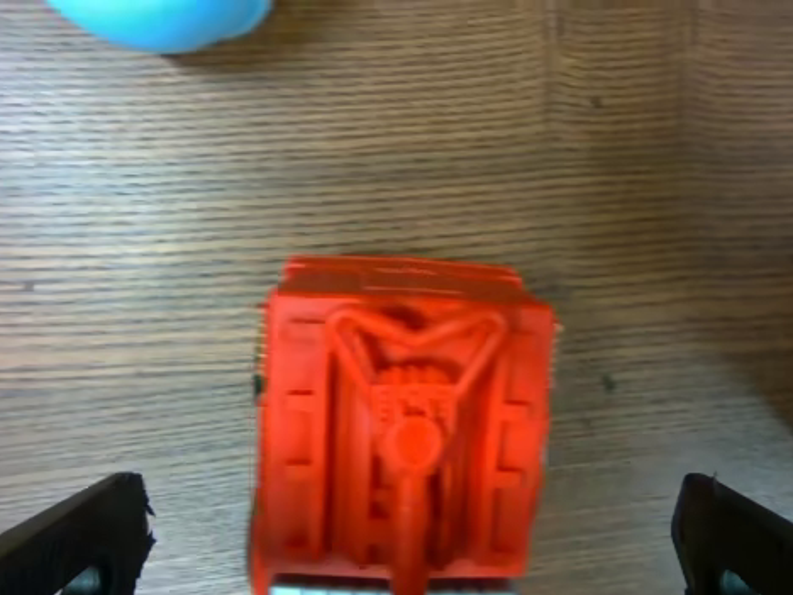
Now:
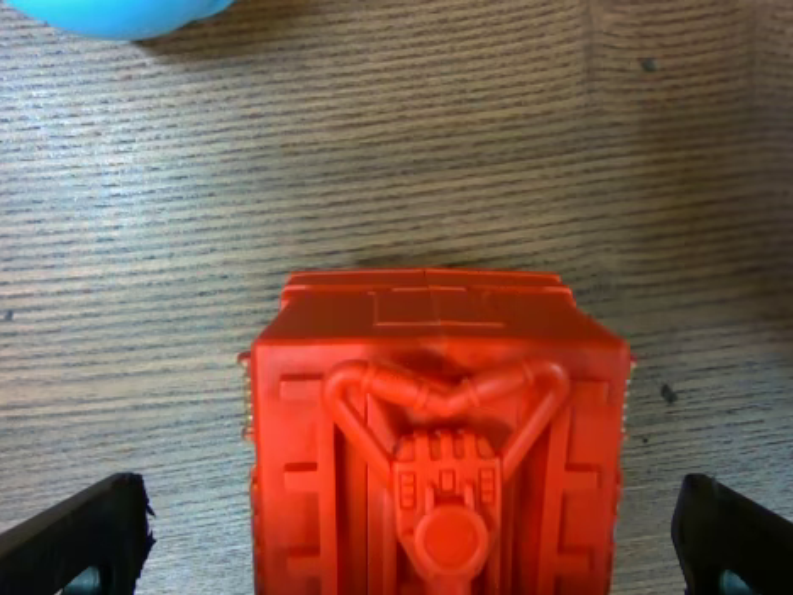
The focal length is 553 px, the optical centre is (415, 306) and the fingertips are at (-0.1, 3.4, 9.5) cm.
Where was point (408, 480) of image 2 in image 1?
[384, 398]
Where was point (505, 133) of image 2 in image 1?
[476, 151]
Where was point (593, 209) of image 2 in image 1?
[548, 220]
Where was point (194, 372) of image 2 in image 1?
[193, 345]
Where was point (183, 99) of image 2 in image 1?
[201, 105]
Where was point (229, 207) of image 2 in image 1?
[235, 201]
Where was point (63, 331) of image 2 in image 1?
[77, 302]
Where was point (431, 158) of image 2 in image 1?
[413, 168]
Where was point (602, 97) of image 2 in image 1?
[558, 126]
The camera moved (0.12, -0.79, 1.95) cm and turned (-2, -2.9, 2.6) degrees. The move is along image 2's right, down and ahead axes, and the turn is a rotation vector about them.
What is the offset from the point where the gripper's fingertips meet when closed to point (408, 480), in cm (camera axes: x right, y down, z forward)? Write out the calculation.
Same point in image 1: (384, 398)
Lens distortion: small
Corrected for the turn = (384, 398) rotated by (2, 2.9, -2.6) degrees = (416, 379)
Parallax in y = 379 - 480 = -101 px
Pixels from centre = 379 - 306 = 73 px
Depth = (focal length × move down - pixels from centre × move ahead) / parallax = (553 × (-0.79) - 73 × 1.95) / (-101) = (-436.87 - 142.35) / (-101) = -579.22 / (-101) = 5.7 cm
Right of the camera = (x - centre x) × depth / focal length = (408 - 415) × 5.7 / 553 = -0.1 cm
Down from the camera = (y - centre y) × depth / focal length = (480 - 306) × 5.7 / 553 = 1.8 cm
From the fingertips = (right, down, depth) - fingertips = (-0.1, 1.8, 5.7) - (-0.1, 3.4, 9.5) = (0.0, -1.6, -3.8) cm
Would the fingertips close on that exact spot? no
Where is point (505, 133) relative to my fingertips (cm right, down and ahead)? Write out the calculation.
Same point in image 1: (476, 151)
Lens distortion: small
Corrected for the turn = (476, 151) rotated by (2, 2.9, -2.6) degrees = (498, 126)
Parallax in x = 498 - 505 = -7 px, too small to triangulate
Depth by eye ≈ 12.2 cm
Right of the camera = (x - centre x) × depth / focal length = (505 - 415) × 12.2 / 553 = 2.0 cm
Down from the camera = (y - centre y) × depth / focal length = (133 - 306) × 12.2 / 553 = -3.8 cm
From the fingertips = (right, down, depth) - fingertips = (2.0, -3.8, 12.2) - (-0.1, 3.4, 9.5) = (2.1, -7.2, 2.7) cm
Would the fingertips close on that exact spot? no
